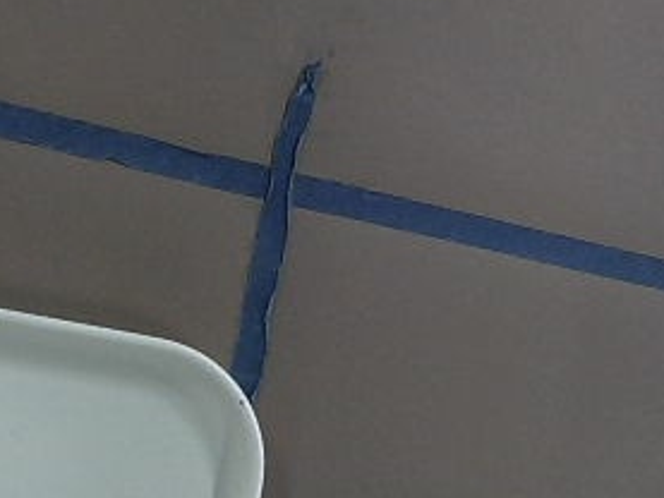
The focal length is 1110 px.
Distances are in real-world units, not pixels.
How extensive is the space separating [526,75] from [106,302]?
149 mm

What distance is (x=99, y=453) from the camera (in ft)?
0.985

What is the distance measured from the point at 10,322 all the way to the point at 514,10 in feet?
0.596

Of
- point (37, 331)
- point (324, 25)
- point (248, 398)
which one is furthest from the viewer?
point (324, 25)

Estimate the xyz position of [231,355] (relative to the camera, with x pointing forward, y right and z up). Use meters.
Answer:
(0.317, -0.028, -0.030)

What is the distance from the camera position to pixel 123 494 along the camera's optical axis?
0.986 ft

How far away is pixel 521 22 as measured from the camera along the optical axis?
356mm

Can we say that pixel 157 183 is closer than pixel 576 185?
Yes

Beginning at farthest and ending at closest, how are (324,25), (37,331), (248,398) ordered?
1. (324,25)
2. (248,398)
3. (37,331)

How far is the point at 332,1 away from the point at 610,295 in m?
0.127

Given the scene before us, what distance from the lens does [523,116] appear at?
35.2cm

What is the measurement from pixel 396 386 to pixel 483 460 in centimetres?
3.5

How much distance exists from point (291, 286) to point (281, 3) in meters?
0.085

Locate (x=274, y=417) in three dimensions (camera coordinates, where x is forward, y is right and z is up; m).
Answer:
(0.318, -0.016, -0.048)

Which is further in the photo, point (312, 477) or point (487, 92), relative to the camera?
point (487, 92)

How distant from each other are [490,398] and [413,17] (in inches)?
4.71

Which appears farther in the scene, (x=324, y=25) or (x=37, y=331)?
(x=324, y=25)

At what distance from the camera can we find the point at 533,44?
0.356m

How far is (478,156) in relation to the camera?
0.346 meters

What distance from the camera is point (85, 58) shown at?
1.038 ft

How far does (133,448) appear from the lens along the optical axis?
30.2 cm

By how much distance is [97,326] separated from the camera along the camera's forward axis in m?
0.299

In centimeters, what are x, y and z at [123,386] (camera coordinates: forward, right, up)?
(30.4, -5.6, -3.7)
